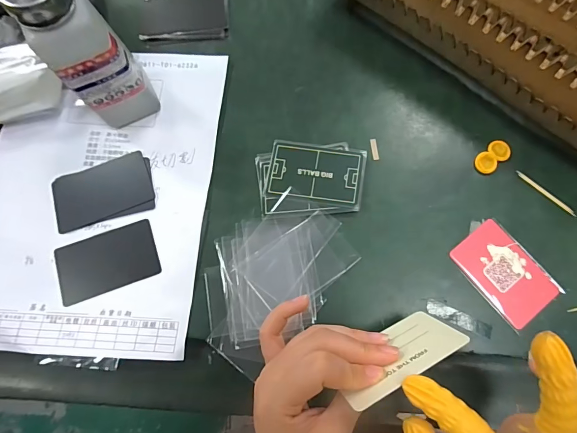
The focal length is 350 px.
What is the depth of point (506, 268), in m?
0.306
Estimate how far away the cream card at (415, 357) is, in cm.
22.9
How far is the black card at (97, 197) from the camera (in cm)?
32.6
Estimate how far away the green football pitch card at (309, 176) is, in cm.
32.6
